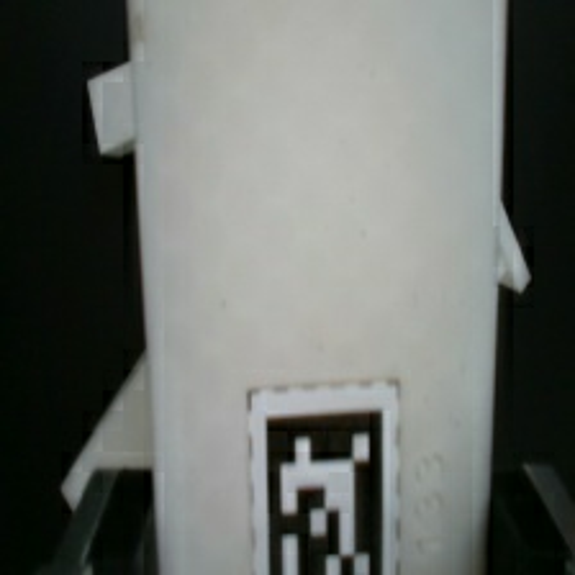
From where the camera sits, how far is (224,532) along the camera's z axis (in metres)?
0.068

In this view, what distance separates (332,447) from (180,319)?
26 mm

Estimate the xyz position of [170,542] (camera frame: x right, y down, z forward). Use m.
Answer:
(-0.020, 0.024, 0.068)

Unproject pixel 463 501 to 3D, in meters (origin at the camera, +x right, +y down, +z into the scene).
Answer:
(0.028, 0.020, 0.067)

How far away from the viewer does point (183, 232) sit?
2.48 inches

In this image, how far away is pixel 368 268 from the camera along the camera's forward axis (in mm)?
63

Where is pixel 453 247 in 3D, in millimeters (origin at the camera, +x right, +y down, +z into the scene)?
(25, -3, 63)

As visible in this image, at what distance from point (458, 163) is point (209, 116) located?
0.124ft

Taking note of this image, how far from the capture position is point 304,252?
0.211 ft

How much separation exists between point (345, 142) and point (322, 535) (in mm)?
36

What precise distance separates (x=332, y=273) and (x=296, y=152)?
12 millimetres

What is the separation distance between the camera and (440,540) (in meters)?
0.070

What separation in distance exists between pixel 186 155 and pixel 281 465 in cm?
3.2

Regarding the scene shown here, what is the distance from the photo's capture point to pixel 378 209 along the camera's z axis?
63 millimetres

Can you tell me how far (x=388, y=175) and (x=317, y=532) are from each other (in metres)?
0.034

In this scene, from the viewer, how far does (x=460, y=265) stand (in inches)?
2.49

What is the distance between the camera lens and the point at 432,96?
0.061m

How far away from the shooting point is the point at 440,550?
7.1cm
